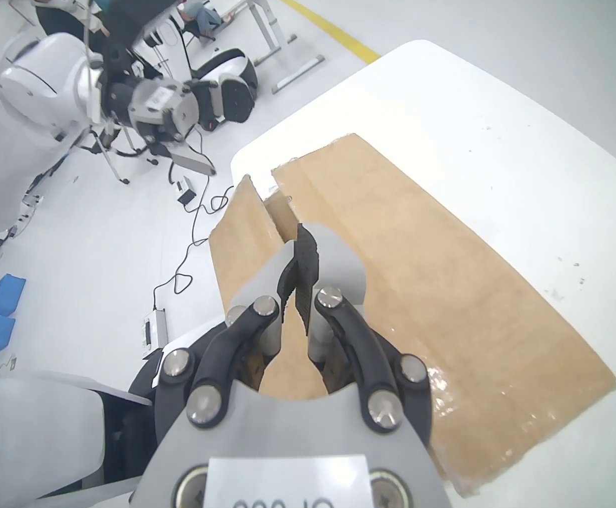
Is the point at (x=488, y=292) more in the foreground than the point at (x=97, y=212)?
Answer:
yes
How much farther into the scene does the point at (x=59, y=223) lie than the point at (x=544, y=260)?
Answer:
2276 millimetres
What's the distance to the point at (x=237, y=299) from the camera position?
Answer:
90 millimetres
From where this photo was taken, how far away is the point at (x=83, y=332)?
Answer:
1614 millimetres
